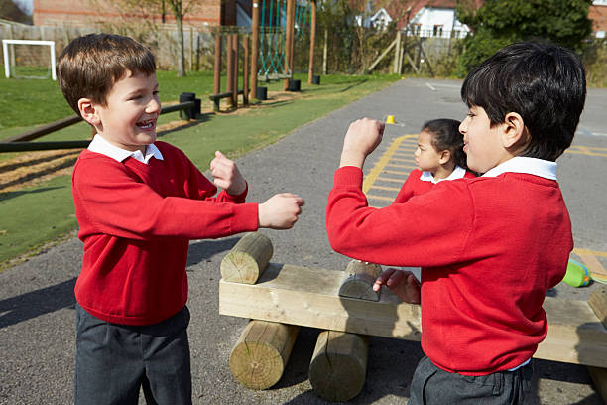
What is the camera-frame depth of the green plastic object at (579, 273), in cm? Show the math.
Edges: (565, 274), (592, 282)
Physical size parallel to the image plane ≈ 25.1 cm
Size in pixels = sqrt((592 - 565)^2 + (282 - 274)^2) = 28 px
Focal length ≈ 510 px
Depth = focal length * physical size / size in pixels = 510 * 25.1 / 28 = 457.2 cm
